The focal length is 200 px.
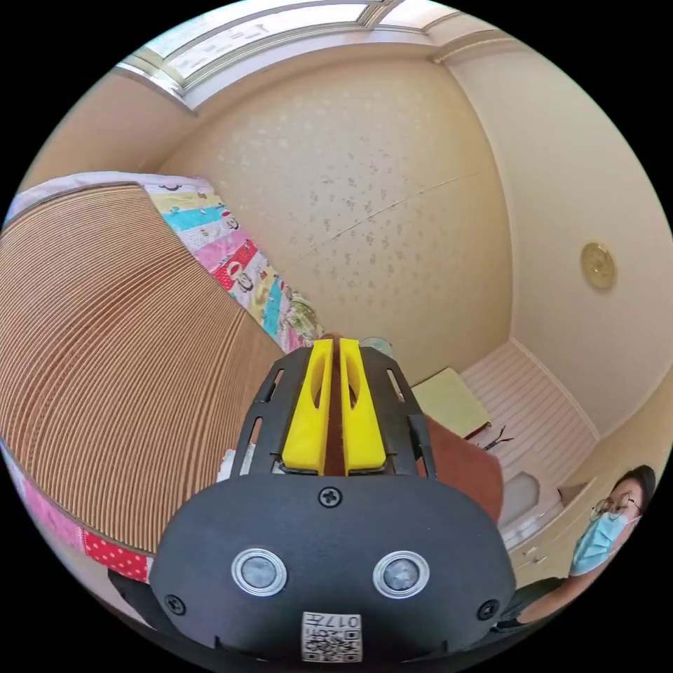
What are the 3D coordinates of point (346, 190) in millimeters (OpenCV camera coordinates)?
(50, -1111, 1186)

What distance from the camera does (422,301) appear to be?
6.044 ft

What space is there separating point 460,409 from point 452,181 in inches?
93.99

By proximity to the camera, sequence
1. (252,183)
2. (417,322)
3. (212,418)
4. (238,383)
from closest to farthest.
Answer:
(212,418)
(238,383)
(252,183)
(417,322)

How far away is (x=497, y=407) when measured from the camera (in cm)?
205.4

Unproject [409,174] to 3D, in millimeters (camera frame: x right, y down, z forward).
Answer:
(549, -1321, 1158)

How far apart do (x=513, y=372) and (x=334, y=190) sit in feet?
10.389

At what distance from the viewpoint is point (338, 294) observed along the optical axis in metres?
1.638

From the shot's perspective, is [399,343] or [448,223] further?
[399,343]

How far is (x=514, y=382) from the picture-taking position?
2.113m

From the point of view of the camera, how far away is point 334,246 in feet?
4.640

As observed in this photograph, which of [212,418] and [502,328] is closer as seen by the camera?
[212,418]

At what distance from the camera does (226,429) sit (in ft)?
1.353

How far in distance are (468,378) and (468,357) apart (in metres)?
0.332

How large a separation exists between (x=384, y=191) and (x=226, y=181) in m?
1.163

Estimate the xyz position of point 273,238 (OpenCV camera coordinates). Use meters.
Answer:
(-0.488, -0.771, 1.283)

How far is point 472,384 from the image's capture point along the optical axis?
2449 millimetres

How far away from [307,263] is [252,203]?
0.618 metres

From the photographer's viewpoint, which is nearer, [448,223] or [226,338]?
[226,338]

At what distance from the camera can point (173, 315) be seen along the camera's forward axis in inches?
16.49

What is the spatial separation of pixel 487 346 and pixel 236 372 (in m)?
3.164

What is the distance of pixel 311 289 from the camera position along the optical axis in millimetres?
1562

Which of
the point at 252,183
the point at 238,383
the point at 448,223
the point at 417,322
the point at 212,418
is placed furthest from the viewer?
the point at 417,322
